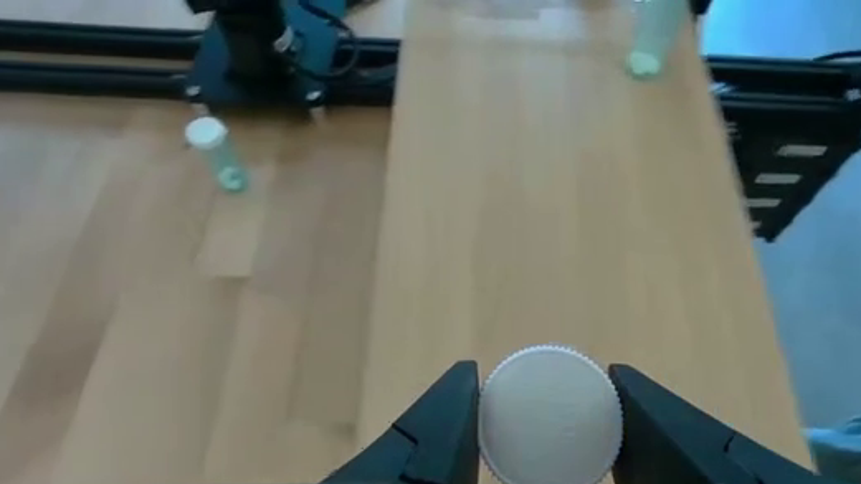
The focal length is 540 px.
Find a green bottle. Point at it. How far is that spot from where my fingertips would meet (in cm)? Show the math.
Where the fingertips would meet: pixel (550, 396), depth ≈ 11.0 cm
Green bottle: pixel (645, 48), depth ≈ 32.7 cm
Forward = object depth − fingertip depth = 32.7 − 11.0 = 21.7 cm
Right of the fingertips ≈ 7.9 cm
Down from the fingertips ≈ -17.5 cm
Distance = √(forward² + right² + down²) = √(21.7² + 7.9² + (-17.5)²) = 29.0 cm
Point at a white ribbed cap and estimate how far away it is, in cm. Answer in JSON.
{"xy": [549, 420], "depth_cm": 9.7}
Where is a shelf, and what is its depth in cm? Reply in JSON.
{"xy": [579, 197], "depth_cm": 29.2}
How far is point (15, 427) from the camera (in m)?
0.356
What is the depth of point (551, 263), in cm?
27.2
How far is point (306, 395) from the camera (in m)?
0.379
